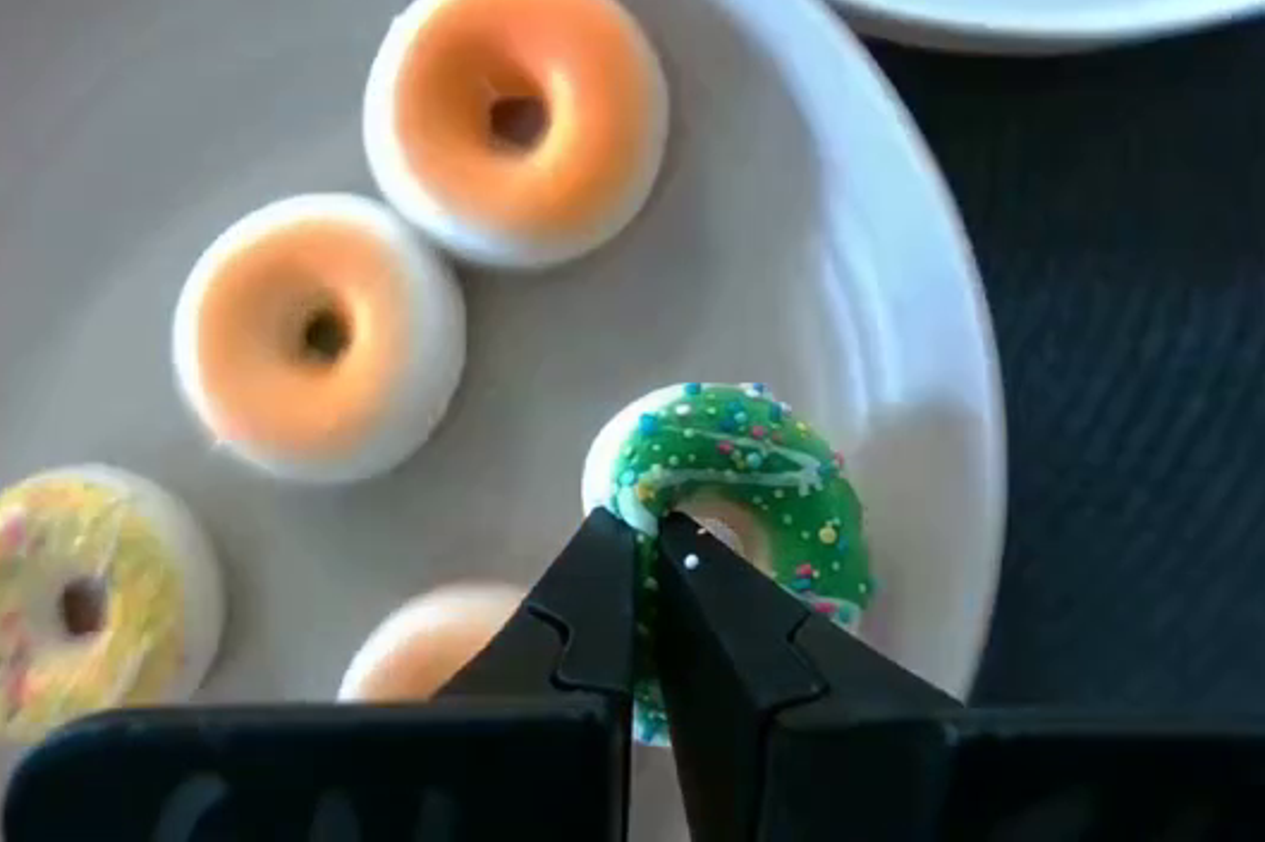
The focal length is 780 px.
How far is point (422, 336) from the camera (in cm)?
12.2
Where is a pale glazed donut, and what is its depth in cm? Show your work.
Location: (493, 41)
Opposite edges: (364, 124), (665, 124)
Size in pixels = 665 - 364 = 301 px
Real size ≈ 4.7 cm
Depth = focal length × real size / size in pixels = 780 × 4.7 / 301 = 12.2 cm
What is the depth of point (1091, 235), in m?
0.135
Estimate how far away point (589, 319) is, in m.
0.135
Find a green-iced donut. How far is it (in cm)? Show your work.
Location: (706, 443)
Opposite edges: (583, 487), (862, 513)
Size in pixels = √((862 - 583)² + (513 - 487)²) = 280 px
Real size ≈ 3.9 cm
Depth = focal length × real size / size in pixels = 780 × 3.9 / 280 = 10.9 cm
